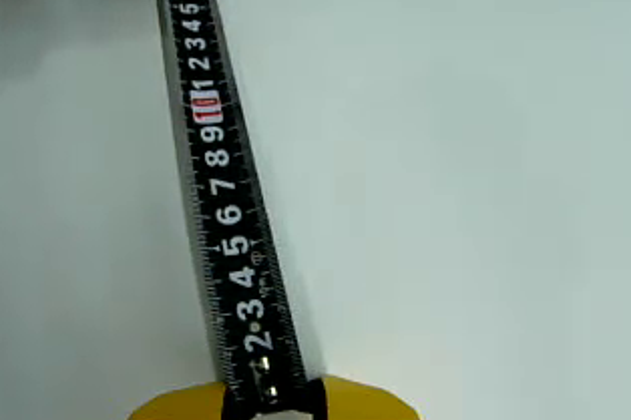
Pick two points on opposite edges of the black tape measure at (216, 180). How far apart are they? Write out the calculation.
Real size ≈ 2.0 cm
Edges: (189, 187), (254, 172)
Apparent size = √((254 − 189)² + (187 − 172)²) = 67 px
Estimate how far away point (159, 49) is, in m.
0.172
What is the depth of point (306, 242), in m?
0.143
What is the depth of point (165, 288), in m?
0.138
